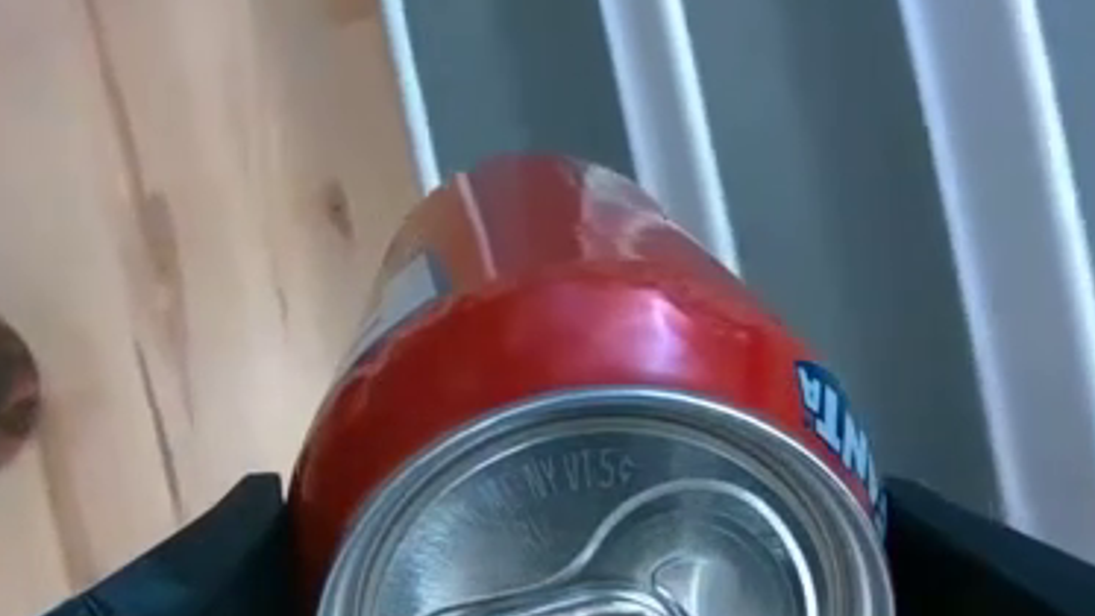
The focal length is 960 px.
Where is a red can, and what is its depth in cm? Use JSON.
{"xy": [600, 506], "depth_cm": 8.7}
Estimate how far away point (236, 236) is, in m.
0.35
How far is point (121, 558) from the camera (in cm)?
35.0
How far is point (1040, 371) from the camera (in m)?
0.27
